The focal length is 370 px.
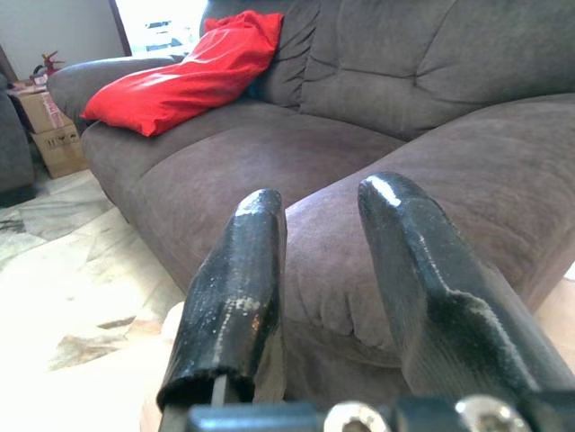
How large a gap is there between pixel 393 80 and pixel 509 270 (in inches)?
23.54

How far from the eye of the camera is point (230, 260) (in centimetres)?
6.3

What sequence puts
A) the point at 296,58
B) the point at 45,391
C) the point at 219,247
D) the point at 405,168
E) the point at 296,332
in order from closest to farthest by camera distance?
the point at 219,247, the point at 296,332, the point at 405,168, the point at 45,391, the point at 296,58

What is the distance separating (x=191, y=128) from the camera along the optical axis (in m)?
0.914

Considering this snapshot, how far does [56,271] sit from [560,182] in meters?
1.342

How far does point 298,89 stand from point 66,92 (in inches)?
28.72

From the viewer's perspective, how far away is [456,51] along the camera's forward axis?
0.683 m

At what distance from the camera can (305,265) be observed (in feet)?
1.016

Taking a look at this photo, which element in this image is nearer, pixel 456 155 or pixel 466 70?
pixel 456 155

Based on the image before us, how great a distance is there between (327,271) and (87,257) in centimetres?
117.9

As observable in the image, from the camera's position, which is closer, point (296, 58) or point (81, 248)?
point (296, 58)

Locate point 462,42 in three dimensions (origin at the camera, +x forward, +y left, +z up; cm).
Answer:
(67.6, -31.9, 30.7)

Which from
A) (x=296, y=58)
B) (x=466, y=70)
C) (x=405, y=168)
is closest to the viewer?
(x=405, y=168)

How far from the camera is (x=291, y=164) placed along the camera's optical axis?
2.199 feet

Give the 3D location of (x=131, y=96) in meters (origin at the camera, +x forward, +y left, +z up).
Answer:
(0.906, 0.404, 0.278)

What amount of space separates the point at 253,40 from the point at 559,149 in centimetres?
86.1

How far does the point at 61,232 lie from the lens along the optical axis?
53.88 inches

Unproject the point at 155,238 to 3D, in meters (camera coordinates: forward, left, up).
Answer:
(0.726, 0.274, -0.062)

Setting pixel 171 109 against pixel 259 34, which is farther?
pixel 259 34

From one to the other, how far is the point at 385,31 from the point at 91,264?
44.01 inches

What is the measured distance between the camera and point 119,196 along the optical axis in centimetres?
90.2

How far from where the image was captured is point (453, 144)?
0.454 m

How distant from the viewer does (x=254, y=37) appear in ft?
3.455
